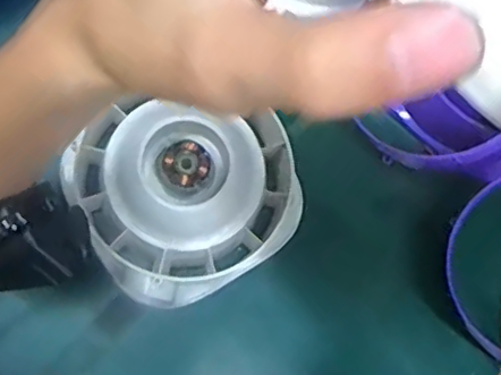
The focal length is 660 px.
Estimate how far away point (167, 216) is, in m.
0.370
